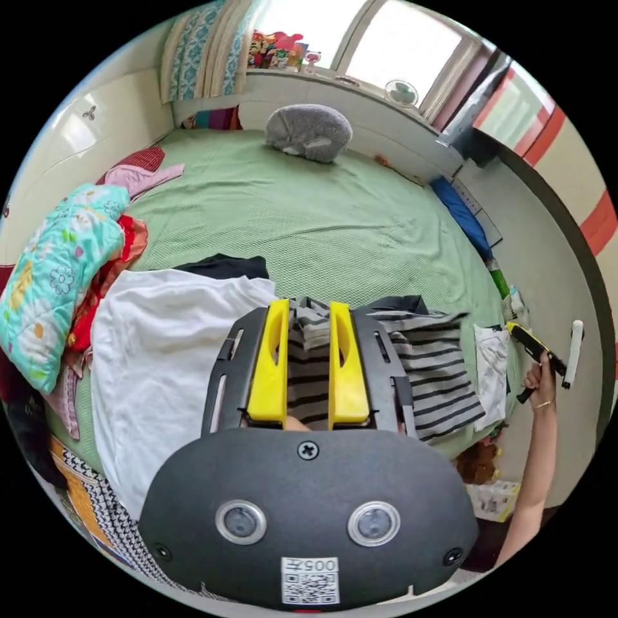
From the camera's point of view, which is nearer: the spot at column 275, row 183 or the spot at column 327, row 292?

The spot at column 327, row 292 sits closer.

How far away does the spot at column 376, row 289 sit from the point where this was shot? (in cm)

Its depth is about 44.9 cm.

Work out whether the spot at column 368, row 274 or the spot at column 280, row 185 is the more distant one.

The spot at column 280, row 185 lies farther out.

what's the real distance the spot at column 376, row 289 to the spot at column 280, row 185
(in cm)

roughly 48.5 cm

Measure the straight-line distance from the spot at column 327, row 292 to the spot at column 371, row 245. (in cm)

That's roughly 24.8 cm.

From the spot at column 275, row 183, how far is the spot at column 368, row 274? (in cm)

Just about 46.1 cm.

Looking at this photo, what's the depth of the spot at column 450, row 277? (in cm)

57.7 cm.

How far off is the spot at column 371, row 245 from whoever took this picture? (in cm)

About 52.0 cm from the camera.

